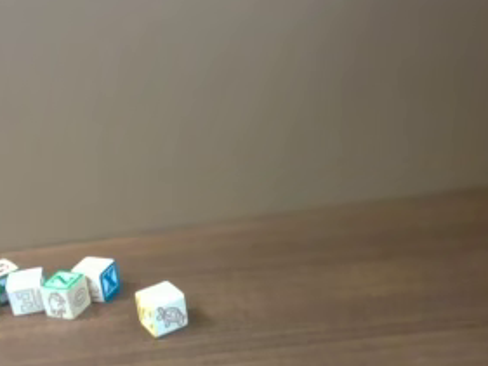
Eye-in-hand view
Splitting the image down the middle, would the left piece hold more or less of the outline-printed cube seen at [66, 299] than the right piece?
more

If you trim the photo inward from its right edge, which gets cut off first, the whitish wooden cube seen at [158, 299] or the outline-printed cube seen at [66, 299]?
the whitish wooden cube

